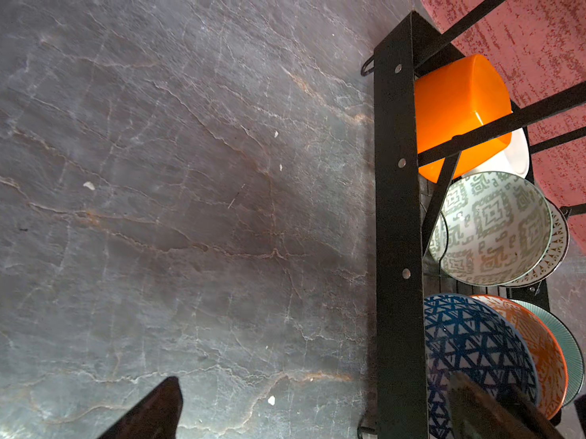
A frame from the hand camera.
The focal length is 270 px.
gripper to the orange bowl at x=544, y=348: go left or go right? right
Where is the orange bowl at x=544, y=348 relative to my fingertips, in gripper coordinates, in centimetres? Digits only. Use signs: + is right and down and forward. (20.6, 10.1, 10.6)
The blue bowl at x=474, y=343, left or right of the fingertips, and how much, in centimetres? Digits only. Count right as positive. 14.0
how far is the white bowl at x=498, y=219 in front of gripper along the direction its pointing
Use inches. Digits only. 9.0
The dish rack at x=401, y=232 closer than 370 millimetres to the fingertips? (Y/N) Y
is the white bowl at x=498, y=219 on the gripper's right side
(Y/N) Y
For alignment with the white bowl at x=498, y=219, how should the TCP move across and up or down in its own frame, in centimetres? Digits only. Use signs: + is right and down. (22.4, 3.8)
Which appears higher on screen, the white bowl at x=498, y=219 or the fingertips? the white bowl at x=498, y=219
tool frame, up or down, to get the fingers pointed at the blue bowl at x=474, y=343 down
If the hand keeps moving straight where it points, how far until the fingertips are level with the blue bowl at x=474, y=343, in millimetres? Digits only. 104
